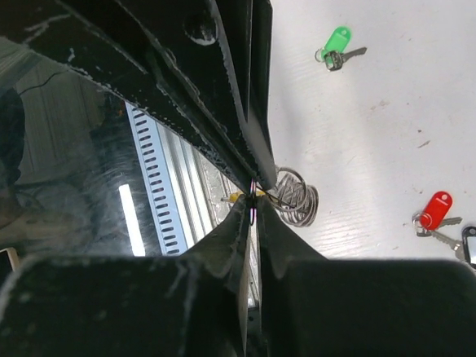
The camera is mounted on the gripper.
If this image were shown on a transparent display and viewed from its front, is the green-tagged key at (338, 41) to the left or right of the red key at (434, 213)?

left

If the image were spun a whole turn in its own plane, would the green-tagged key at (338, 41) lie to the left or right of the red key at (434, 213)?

left

